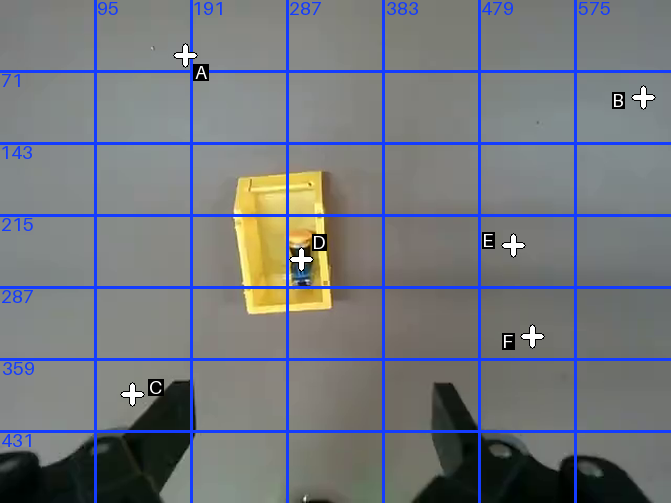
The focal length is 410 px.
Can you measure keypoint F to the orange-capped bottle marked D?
about 37.9 centimetres
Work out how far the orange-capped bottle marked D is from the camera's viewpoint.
about 57.6 centimetres
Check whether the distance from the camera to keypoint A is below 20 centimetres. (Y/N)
N
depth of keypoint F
about 63.1 centimetres
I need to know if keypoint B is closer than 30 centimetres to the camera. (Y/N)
N
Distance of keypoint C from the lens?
about 66.1 centimetres
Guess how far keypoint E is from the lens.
about 60.0 centimetres
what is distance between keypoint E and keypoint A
about 53.4 centimetres
